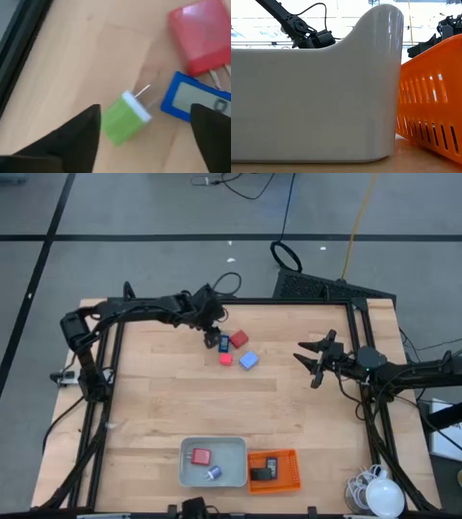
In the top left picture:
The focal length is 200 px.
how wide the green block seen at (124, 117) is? 3.3 cm
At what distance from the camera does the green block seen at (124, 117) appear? 14.5 cm
